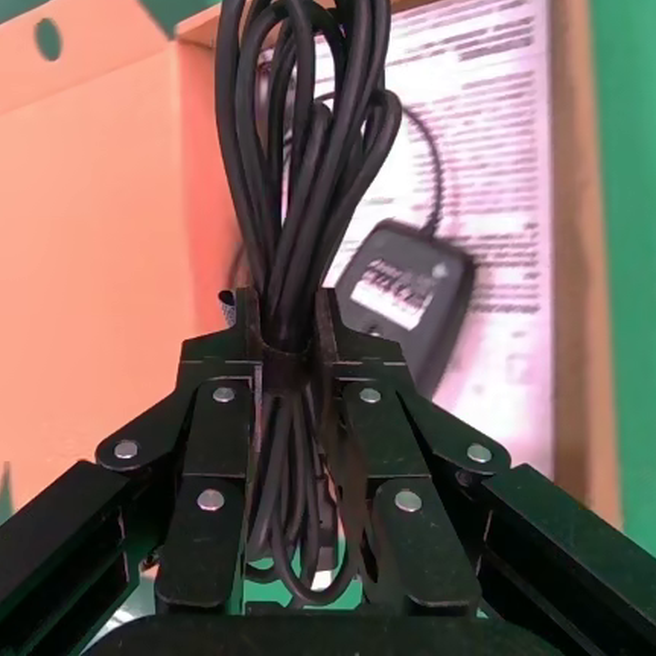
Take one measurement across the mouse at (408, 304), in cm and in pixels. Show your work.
Physical size ≈ 5.5 cm
Opposite edges: (342, 274), (459, 328)
Size in pixels = √((459 - 342)² + (328 - 274)²) = 129 px
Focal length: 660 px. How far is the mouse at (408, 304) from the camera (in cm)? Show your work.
Distance = focal length × physical size / size in pixels = 660 × 5.5 / 129 = 28.1 cm
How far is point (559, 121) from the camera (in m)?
0.236
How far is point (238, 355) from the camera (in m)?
0.141
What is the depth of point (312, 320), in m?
0.157
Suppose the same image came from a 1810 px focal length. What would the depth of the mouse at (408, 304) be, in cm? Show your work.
Distance = focal length × physical size / size in pixels = 1810 × 5.5 / 129 = 77.2 cm
